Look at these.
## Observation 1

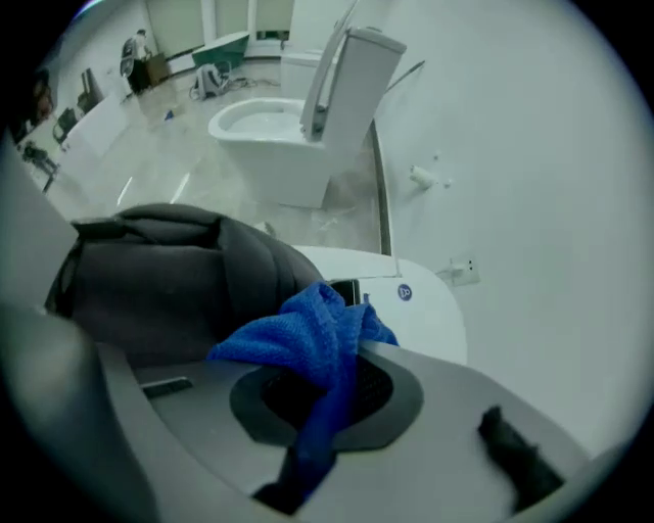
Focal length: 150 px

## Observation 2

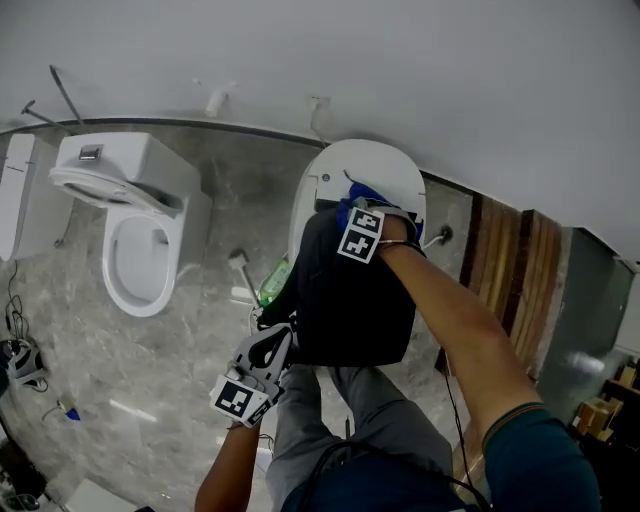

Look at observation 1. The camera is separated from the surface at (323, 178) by 58.8cm.
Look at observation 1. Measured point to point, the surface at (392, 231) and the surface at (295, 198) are 52.1cm apart.
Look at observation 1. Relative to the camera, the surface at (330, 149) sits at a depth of 44.4cm.
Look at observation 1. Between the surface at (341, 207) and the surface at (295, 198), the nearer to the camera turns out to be the surface at (295, 198).
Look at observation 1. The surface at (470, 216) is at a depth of 32.9cm.
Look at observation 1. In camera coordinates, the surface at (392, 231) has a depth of 73.8cm.
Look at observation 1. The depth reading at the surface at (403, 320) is 16.8cm.
